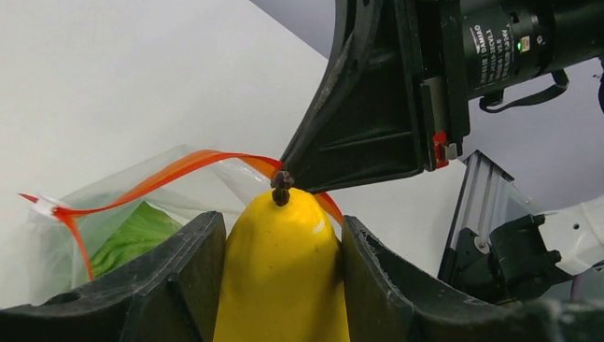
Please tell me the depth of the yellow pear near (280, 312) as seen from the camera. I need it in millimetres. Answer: 125 mm
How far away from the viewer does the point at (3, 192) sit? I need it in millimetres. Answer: 383 mm
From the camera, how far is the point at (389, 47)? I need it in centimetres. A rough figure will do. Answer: 20 cm
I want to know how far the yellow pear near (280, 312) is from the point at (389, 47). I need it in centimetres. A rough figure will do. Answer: 13 cm
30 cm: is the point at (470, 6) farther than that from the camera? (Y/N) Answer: N
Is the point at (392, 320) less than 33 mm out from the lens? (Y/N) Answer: N
